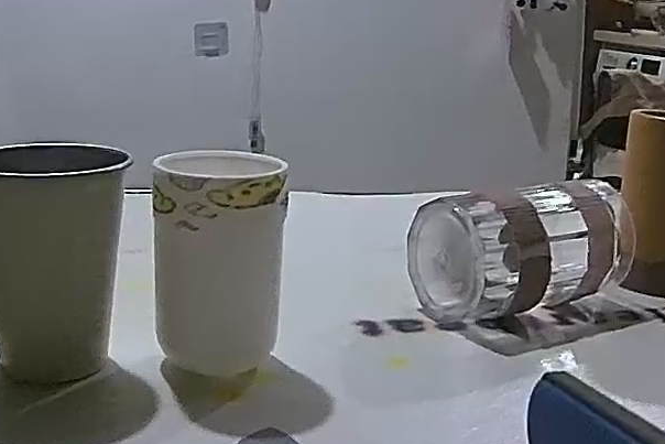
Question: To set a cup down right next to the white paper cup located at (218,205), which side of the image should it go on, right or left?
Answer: left

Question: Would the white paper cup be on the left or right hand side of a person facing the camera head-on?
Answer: right

